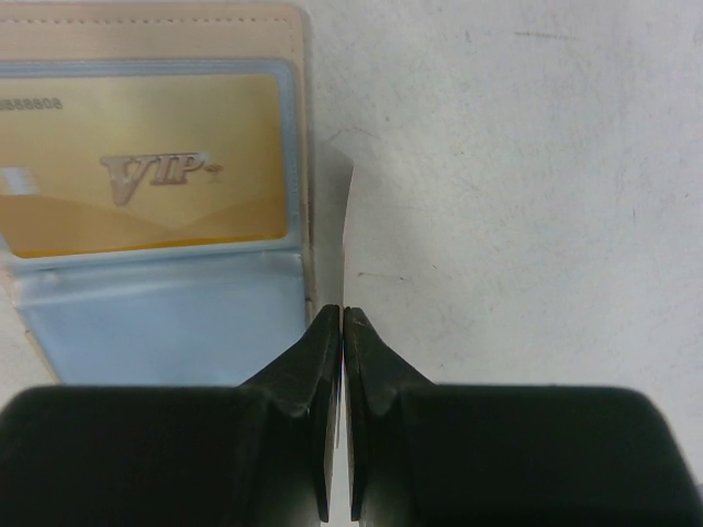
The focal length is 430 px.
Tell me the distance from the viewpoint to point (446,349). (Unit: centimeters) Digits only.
21.1
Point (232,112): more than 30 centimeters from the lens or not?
No
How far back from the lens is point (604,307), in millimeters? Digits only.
217
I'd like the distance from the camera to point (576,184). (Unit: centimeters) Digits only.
16.9
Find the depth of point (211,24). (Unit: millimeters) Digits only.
114
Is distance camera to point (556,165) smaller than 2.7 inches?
No
